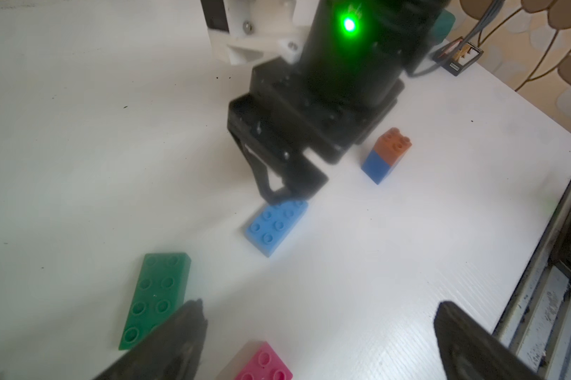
Query: In a horizontally flipped copy of this photo, is the pink brick at (263,370) to the left or right of the green brick at (154,298)?
[a] left
[b] right
Result: a
Query: Suppose the pink brick at (263,370) leans over sideways onto the green brick at (154,298). Which side of the pink brick at (263,370) should be propped, left or right, camera's view?
[a] left
[b] right
Result: a
